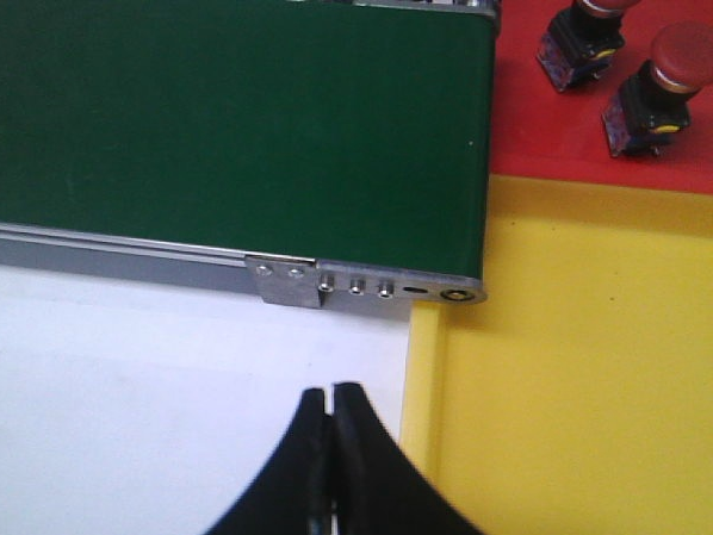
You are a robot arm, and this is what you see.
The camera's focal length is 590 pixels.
Should the end effector go left or right so it's aligned with the red button at (682, 47)?
right
how far do the fingers have to go forward to get to the red button at (682, 47)
0.217 m
The yellow tray at (558, 405) is on the left or the right of the end effector?
right
How far up or down in the gripper frame must the TCP shift to be aligned with the red button at (682, 47)?
up 0.073 m
